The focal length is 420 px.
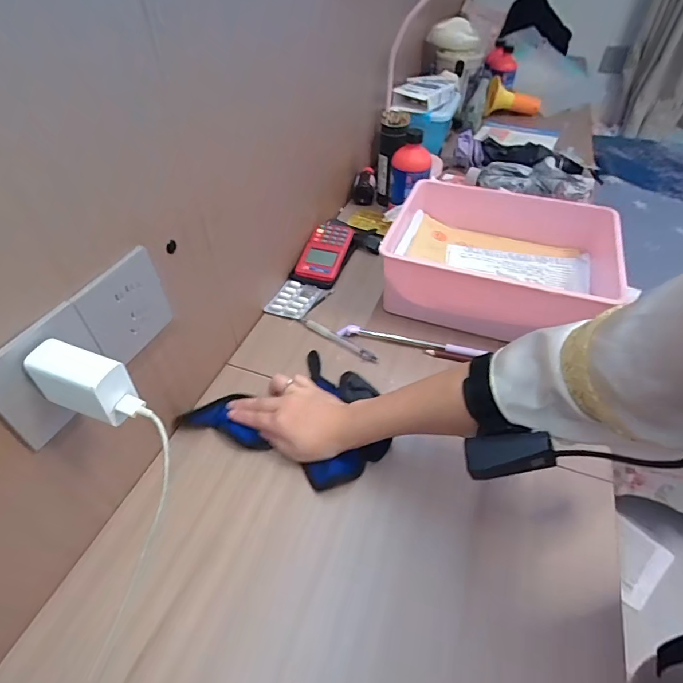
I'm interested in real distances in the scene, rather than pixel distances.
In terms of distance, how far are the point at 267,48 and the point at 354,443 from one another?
0.780 m

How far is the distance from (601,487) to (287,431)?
331 millimetres

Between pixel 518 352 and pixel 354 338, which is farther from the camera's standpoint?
pixel 354 338

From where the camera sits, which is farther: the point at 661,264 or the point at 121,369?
the point at 661,264

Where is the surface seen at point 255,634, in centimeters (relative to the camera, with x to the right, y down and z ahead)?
(-7.2, 24.6, 35.4)

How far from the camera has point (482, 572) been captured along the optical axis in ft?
1.299

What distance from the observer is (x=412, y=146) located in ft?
2.513

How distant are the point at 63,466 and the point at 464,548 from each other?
14.88 inches

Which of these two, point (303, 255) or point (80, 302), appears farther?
point (303, 255)

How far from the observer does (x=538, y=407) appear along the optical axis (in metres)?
0.344

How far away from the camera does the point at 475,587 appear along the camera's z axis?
1.274 ft

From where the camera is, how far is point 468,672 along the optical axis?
0.347 meters

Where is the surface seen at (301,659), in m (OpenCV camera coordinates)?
(-0.033, 0.260, 0.345)

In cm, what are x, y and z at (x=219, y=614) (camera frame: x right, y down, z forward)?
(-10.5, 23.4, 36.1)

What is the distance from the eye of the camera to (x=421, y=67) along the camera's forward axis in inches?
48.90

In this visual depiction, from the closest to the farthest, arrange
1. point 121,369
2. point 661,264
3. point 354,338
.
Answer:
point 121,369 → point 354,338 → point 661,264

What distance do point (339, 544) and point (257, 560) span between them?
78 millimetres

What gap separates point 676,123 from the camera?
193.0 centimetres

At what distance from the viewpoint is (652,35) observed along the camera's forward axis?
5.630 ft

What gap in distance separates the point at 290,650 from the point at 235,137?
99.4 centimetres

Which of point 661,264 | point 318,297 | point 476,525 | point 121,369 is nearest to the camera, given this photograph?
point 121,369

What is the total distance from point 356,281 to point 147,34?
1.562 ft

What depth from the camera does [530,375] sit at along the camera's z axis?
13.54 inches
